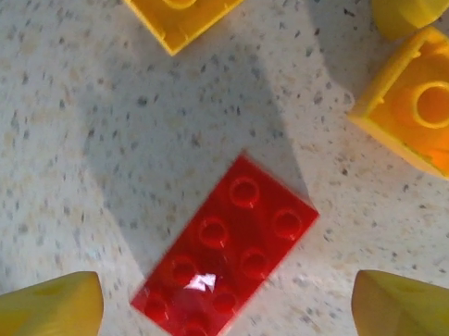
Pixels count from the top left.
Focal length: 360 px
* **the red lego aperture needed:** 0.030 meters
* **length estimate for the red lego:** 0.062 meters
